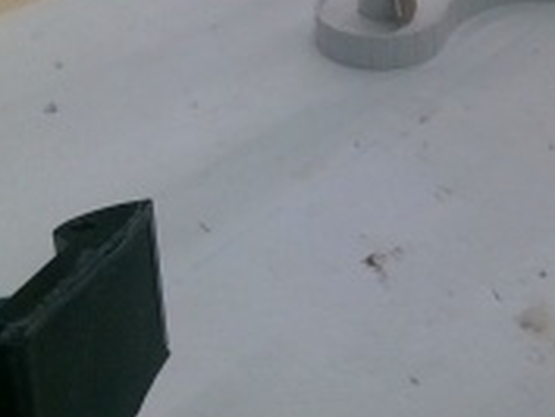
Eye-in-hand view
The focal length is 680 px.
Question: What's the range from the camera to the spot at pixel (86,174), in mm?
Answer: 255

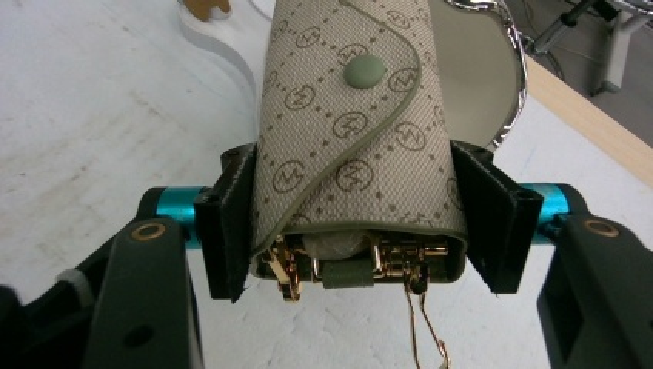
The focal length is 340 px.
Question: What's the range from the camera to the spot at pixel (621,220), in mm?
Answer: 274

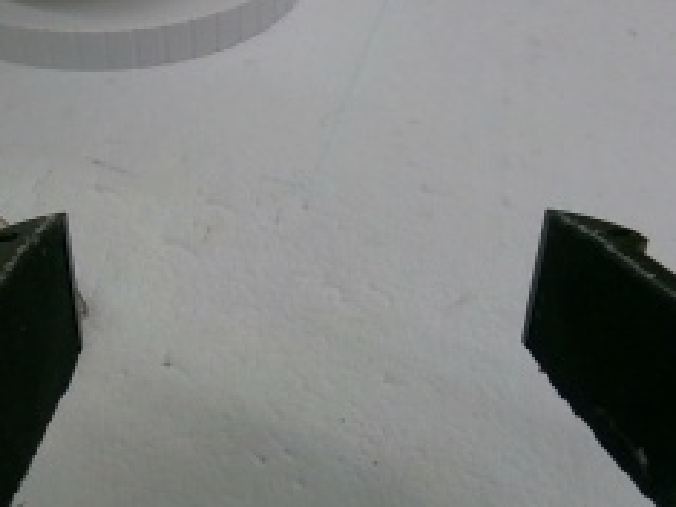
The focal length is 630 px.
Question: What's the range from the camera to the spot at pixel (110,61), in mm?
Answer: 213

